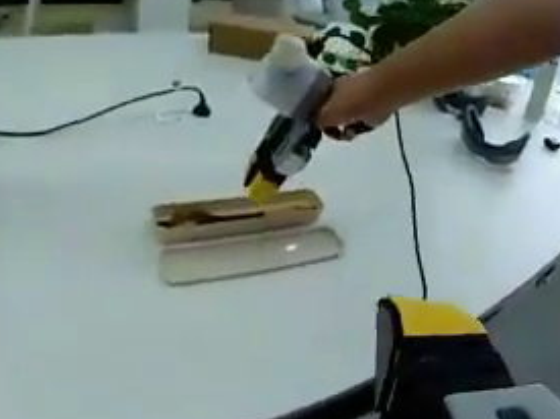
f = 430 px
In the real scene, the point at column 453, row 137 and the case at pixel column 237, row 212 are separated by 619 millimetres, point to point.
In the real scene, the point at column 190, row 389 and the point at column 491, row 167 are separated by 758 millimetres, point to point.
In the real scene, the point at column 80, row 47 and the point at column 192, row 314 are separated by 925 millimetres, point to point.
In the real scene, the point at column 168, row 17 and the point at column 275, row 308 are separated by 3077 millimetres, point to point.
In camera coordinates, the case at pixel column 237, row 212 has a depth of 583 millimetres.
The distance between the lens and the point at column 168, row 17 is 2985 millimetres.
